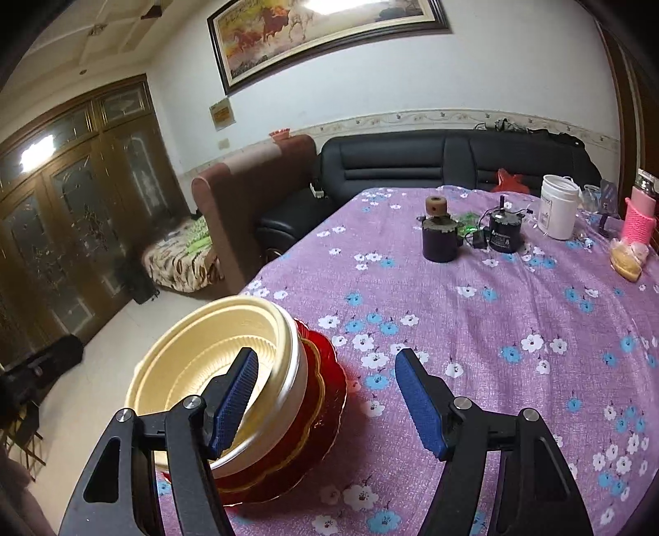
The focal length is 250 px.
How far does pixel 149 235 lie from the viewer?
255.3 cm

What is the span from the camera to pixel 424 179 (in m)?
1.29

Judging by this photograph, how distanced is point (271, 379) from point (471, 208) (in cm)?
54.4

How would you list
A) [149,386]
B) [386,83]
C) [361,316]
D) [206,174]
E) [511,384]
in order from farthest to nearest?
[386,83]
[206,174]
[361,316]
[511,384]
[149,386]

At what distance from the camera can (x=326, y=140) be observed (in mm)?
1727

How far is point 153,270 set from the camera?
2091mm

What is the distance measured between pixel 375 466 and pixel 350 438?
3.6cm

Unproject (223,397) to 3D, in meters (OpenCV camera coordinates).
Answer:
(-0.037, 0.041, 0.081)

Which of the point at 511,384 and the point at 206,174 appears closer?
the point at 511,384

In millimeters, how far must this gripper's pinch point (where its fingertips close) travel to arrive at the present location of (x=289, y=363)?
22

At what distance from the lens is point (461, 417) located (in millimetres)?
65

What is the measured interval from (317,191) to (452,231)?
141.8cm

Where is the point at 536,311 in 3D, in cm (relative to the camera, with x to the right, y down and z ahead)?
(26.3, 3.4, 23.2)

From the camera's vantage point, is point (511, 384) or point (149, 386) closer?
point (149, 386)

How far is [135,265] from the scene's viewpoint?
2230 millimetres

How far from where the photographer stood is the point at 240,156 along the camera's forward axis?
126.9 cm

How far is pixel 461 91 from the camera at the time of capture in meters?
1.05

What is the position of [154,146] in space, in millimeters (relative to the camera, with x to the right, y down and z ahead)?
(-2189, -1756, 2319)

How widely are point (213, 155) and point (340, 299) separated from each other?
2743 mm

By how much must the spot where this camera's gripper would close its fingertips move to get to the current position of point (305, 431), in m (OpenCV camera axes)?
(-0.013, 0.054, 0.009)

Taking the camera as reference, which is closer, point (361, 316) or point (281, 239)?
point (361, 316)

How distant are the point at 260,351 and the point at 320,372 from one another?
0.06 metres

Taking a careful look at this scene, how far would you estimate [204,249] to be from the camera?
167.1 centimetres

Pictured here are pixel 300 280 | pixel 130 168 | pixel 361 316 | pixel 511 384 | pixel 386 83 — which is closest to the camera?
pixel 511 384

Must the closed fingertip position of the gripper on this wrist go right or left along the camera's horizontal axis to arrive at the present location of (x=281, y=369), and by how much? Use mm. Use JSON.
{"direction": "left", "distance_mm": 24}

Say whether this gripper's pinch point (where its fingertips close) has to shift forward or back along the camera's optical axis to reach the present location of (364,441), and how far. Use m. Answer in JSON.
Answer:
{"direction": "forward", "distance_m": 0.058}

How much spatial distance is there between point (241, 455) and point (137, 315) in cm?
270.9
